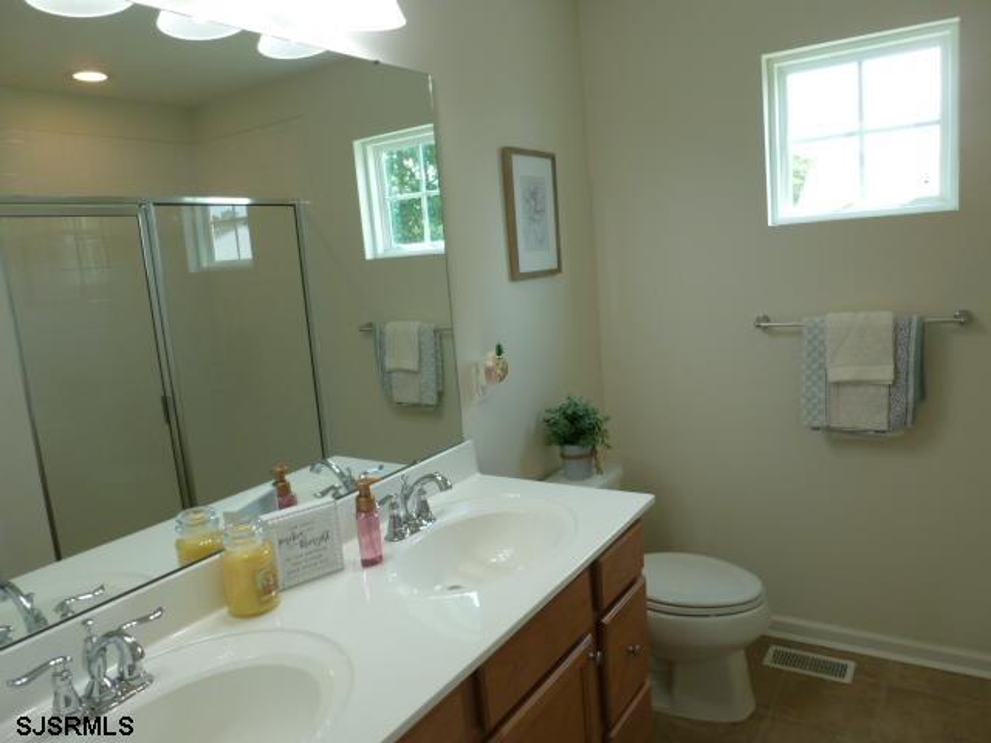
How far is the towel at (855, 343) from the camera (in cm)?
227.7
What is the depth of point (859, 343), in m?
2.247
